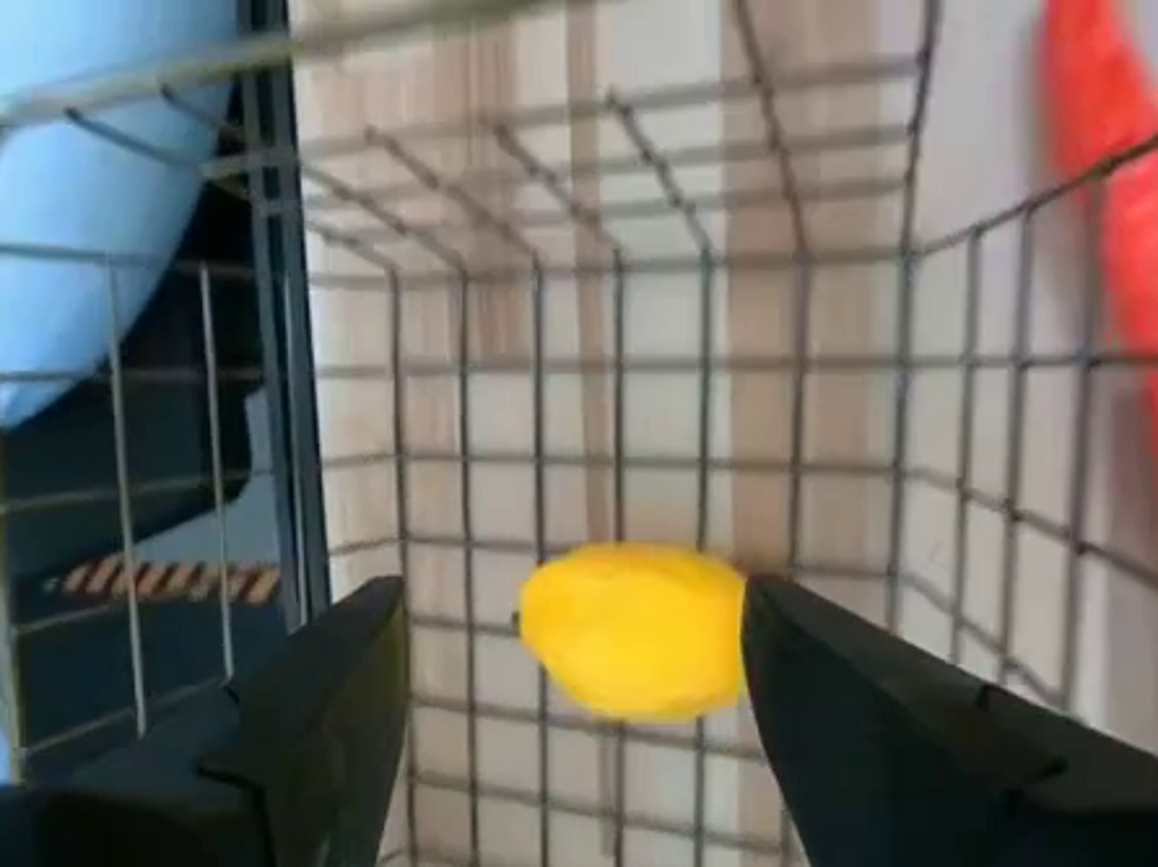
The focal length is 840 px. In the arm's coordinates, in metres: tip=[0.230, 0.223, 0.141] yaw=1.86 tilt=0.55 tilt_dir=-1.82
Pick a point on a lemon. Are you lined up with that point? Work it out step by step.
Lemon: pixel (632, 626)
Spot straight below the gripper: (774, 500)
Error right in the picture ~ -0.026 m
Error up in the picture ~ -0.029 m
Picture right, in the arm's axes = (cos(yaw), sin(yaw)) = (cos(1.86), sin(1.86)) = (-0.285, 0.958)
Picture up, in the arm's axes = (-sin(yaw), cos(yaw)) = (-0.958, -0.285)
Move = error right * picture right + error up * picture up = -0.026 * (-0.285, 0.958) + (-0.029) * (-0.958, -0.285) = (0.035, -0.017) m
Target = tip + move = (0.230, 0.223) + (0.035, -0.017) = (0.265, 0.206) m
Length of the move = sqrt(0.035**2 + (-0.017)**2) = 0.039 m
Lined up (within 0.02 m)? 0.039 >= 0.02, so no
